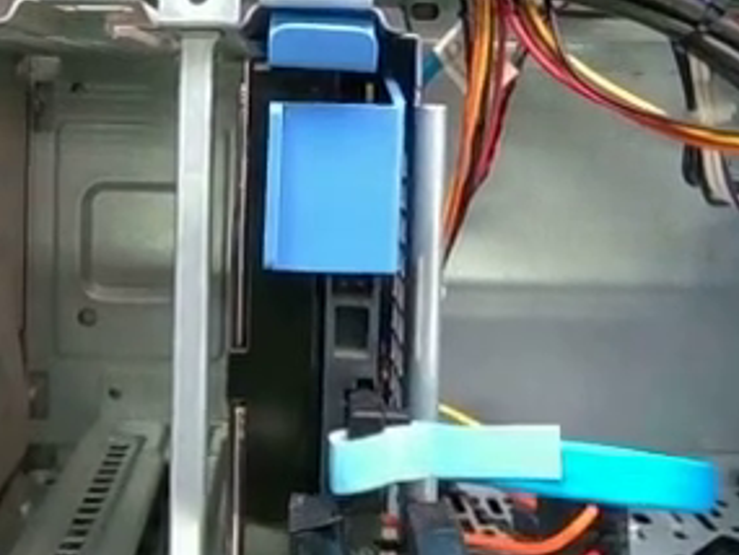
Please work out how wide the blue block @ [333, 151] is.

0.021 meters.

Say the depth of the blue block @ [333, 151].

0.157 meters.

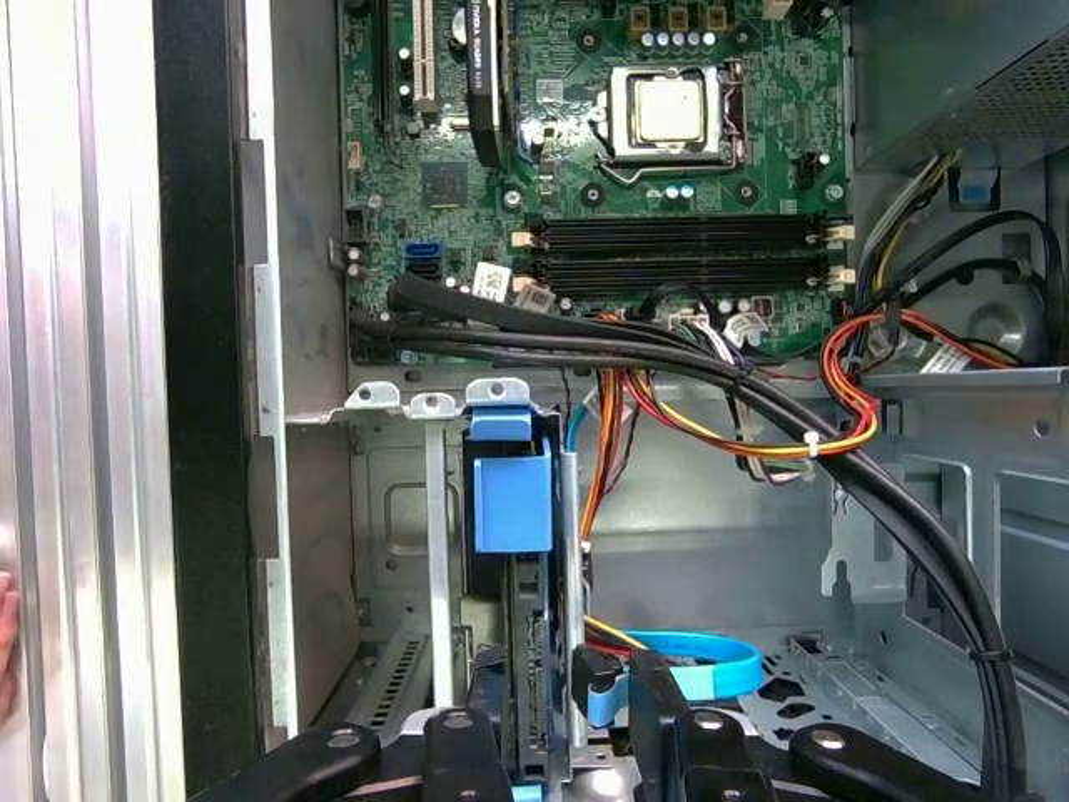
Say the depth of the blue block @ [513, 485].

0.181 meters.

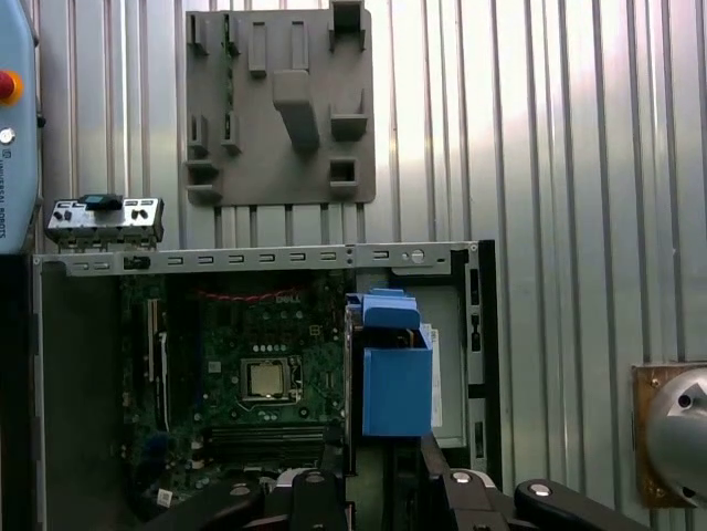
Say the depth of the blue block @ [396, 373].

0.125 meters.

